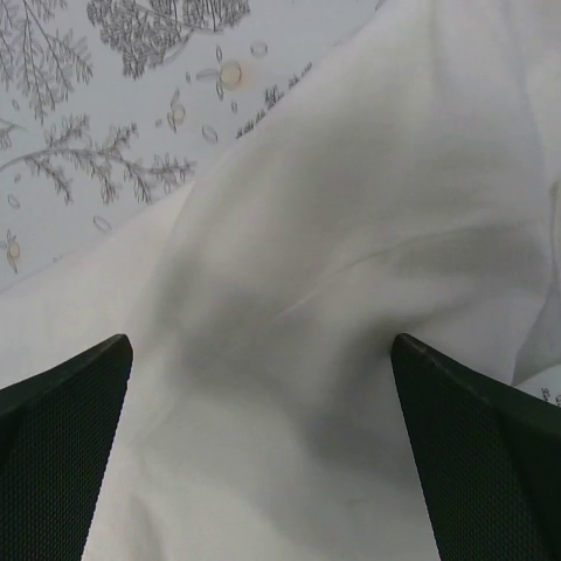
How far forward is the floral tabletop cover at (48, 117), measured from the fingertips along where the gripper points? 108 mm
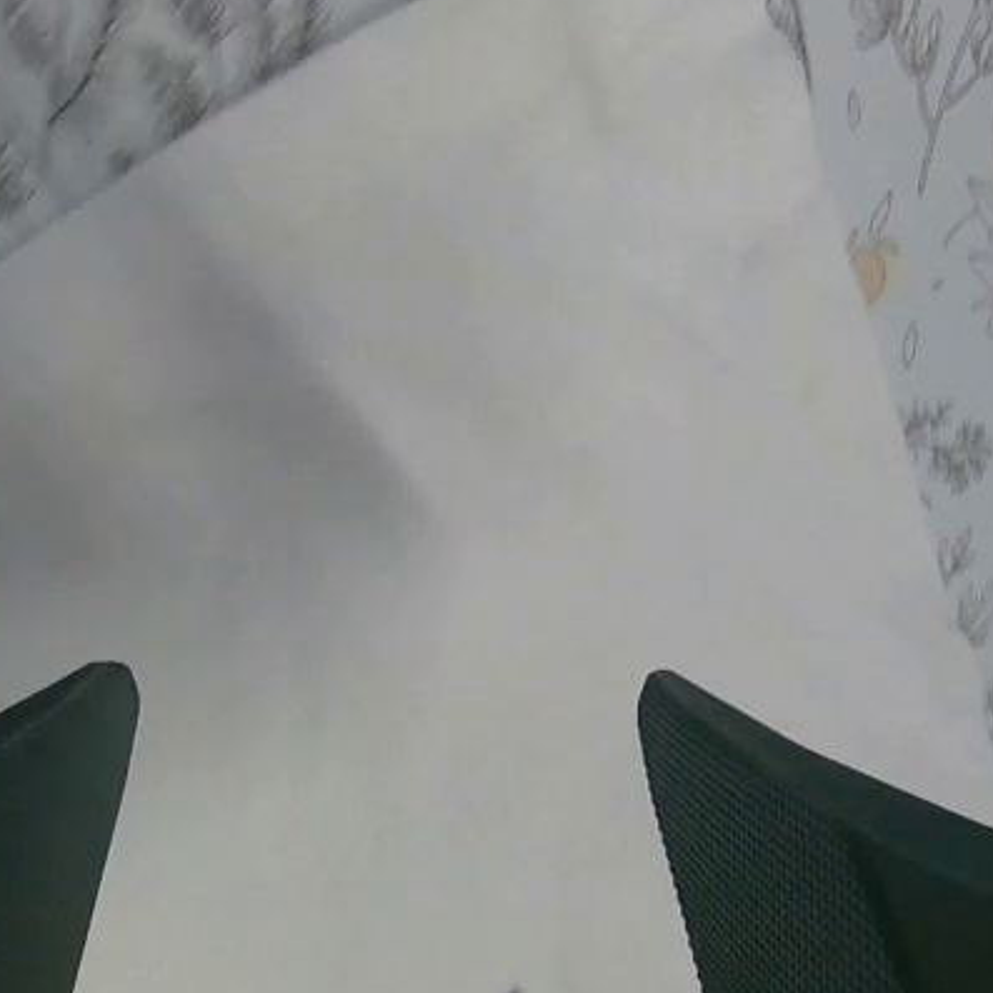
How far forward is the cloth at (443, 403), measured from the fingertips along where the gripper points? 62 mm
